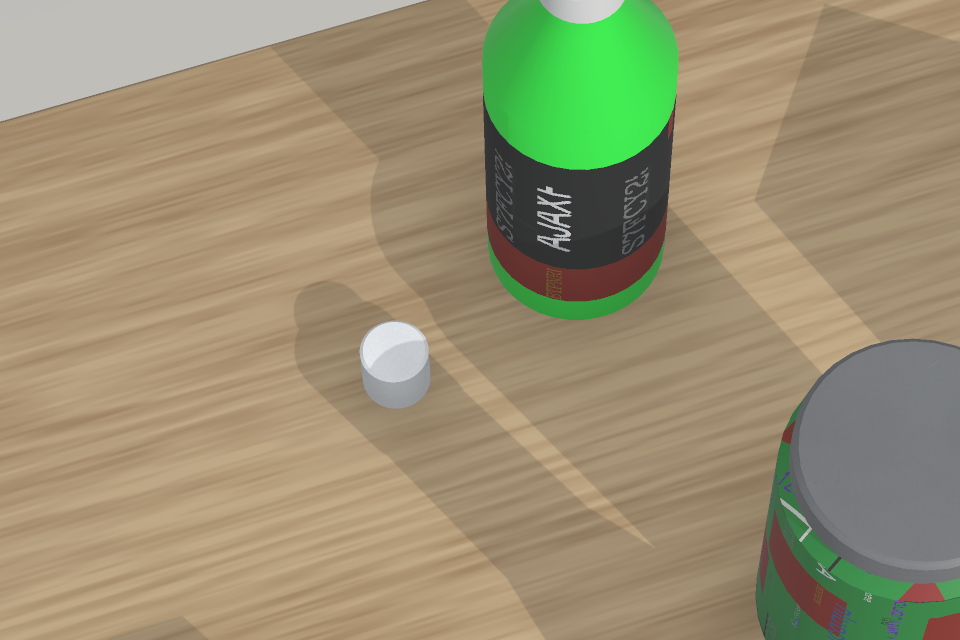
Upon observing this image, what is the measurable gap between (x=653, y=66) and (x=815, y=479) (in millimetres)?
153

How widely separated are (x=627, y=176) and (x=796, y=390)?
0.406 ft

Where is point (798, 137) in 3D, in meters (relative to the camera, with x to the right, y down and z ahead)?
(0.122, -0.070, 1.157)

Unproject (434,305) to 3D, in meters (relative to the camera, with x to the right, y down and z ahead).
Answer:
(-0.017, -0.005, 1.127)

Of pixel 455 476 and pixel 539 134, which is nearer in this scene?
pixel 539 134

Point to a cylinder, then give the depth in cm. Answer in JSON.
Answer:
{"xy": [395, 364], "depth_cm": 108.9}

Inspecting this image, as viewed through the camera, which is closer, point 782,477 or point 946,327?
point 782,477

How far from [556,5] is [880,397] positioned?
16.3 cm

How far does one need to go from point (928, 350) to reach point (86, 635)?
1.042ft

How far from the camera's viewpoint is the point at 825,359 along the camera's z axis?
3.655 feet

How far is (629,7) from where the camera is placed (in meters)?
0.99

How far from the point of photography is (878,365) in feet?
3.17

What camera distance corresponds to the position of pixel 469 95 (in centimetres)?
116.8

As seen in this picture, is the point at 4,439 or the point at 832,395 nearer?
the point at 832,395

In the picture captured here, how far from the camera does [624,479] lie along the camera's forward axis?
3.588 ft

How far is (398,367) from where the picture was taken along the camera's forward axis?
3.570 feet

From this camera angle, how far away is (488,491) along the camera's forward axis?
1092 mm

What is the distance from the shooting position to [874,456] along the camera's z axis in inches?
37.44
